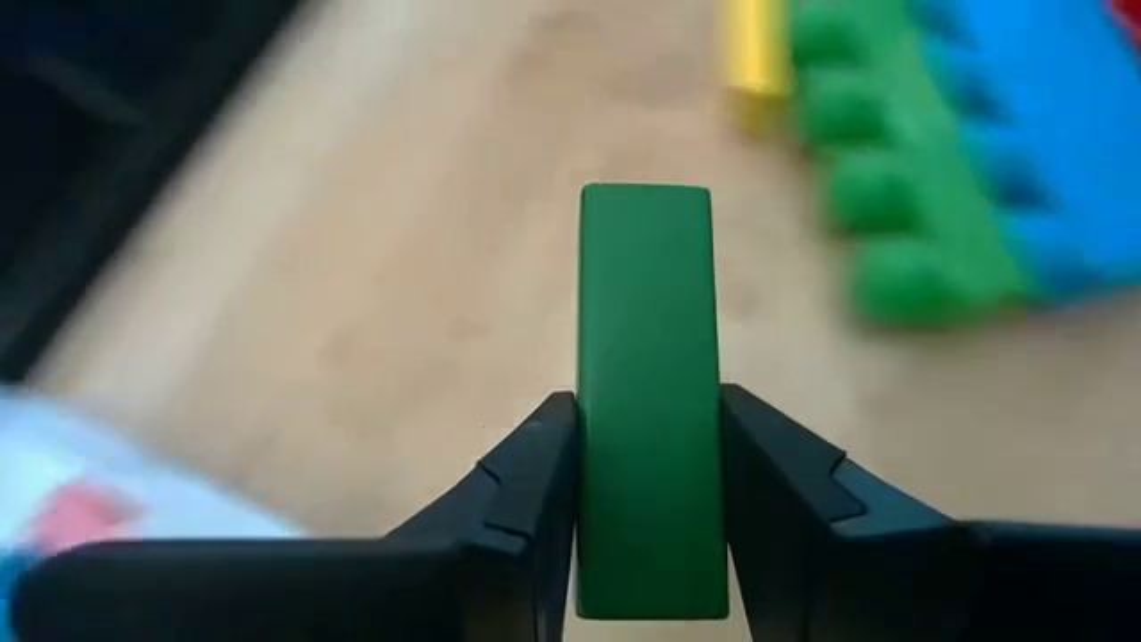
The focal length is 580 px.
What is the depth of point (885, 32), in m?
0.184
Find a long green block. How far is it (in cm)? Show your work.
Position in the image: (651, 532)
Edges: (578, 401), (717, 401)
Apparent size = 717 - 578 = 139 px
Actual size: about 2.3 cm
Depth = focal length * actual size / apparent size = 580 * 2.3 / 139 = 9.6 cm
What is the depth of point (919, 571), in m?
0.045
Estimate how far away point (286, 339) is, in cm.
23.0
